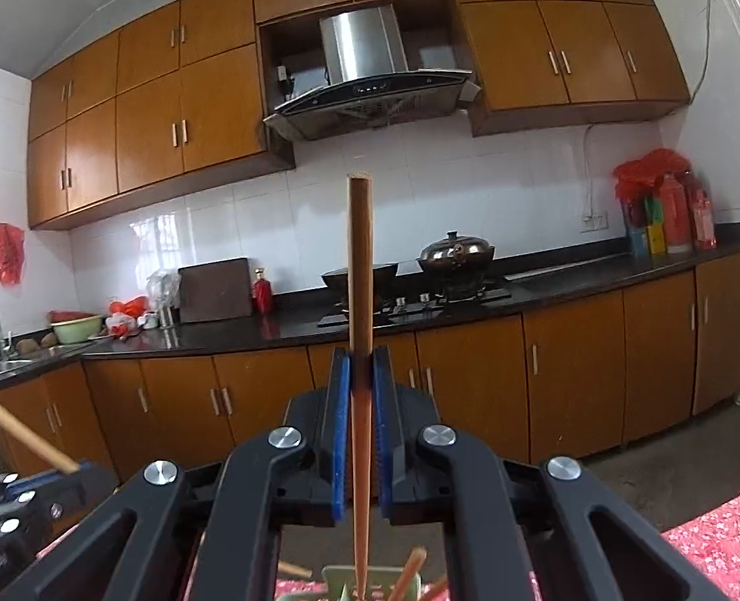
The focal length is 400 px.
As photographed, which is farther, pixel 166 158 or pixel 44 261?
pixel 44 261

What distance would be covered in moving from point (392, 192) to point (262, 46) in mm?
916

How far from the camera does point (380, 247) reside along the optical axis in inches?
74.04

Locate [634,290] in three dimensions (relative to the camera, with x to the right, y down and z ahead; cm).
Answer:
(97.3, -1.3, 125.5)

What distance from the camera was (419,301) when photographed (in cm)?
154.3

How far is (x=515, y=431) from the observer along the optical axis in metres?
1.375

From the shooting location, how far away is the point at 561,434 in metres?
1.363

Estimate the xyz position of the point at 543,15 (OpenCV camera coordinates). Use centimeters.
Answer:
(77.3, -121.2, 130.8)

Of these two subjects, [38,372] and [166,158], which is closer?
[38,372]

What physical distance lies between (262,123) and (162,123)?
51.2cm

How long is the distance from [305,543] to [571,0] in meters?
2.512

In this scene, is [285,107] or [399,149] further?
[399,149]

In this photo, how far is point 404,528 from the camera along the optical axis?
4.270 ft

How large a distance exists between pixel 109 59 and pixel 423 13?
165.2 cm

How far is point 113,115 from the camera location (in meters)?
1.549

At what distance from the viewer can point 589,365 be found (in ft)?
4.303

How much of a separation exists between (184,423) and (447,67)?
2.037 meters

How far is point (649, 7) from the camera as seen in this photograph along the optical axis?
122.1cm

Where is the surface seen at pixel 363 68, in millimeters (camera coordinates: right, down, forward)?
(-25, -956, 1477)

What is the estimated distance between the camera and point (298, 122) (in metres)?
1.542

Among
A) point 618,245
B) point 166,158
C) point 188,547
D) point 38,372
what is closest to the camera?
point 188,547

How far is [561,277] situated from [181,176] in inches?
65.95

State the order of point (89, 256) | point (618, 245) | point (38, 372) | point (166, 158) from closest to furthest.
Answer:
point (38, 372), point (166, 158), point (618, 245), point (89, 256)
